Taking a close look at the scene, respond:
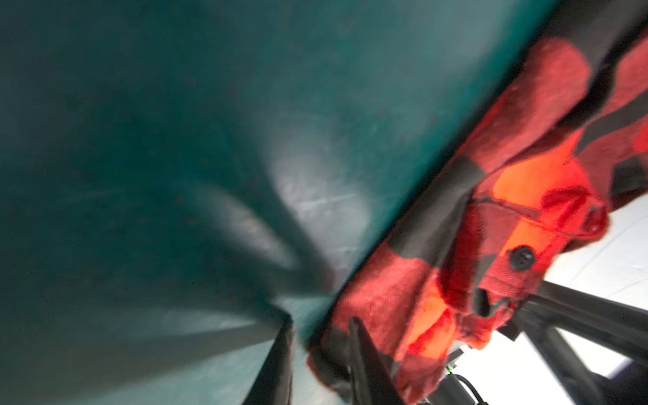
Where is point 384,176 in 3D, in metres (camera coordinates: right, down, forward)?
(0.018, -0.008, 0.075)

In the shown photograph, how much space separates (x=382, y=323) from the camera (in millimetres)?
101

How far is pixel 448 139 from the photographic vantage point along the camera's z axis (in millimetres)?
82

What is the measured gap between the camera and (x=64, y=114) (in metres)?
0.032

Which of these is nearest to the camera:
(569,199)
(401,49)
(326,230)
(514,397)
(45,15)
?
(45,15)

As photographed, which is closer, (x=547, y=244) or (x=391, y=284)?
(x=391, y=284)

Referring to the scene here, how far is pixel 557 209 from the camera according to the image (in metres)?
0.119

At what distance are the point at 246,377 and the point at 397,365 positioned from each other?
6.2cm

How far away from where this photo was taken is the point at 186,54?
3.5 centimetres

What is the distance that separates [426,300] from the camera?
10.4cm

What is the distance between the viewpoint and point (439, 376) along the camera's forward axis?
0.409ft

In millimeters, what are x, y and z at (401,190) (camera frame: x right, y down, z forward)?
(26, -4, 83)

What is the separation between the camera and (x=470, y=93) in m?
0.074

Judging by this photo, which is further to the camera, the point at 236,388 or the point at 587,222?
the point at 587,222

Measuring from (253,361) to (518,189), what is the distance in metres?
0.127

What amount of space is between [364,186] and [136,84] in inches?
2.19

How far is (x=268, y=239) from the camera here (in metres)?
0.065

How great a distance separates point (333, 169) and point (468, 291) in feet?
0.271

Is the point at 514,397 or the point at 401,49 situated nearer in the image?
the point at 401,49

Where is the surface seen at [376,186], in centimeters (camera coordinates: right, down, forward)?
(1.6, -0.5, 7.5)

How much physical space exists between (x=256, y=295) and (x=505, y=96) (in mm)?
99

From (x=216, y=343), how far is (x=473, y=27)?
11.0 centimetres

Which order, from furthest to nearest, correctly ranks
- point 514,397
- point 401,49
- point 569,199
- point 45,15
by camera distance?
point 514,397 > point 569,199 > point 401,49 > point 45,15
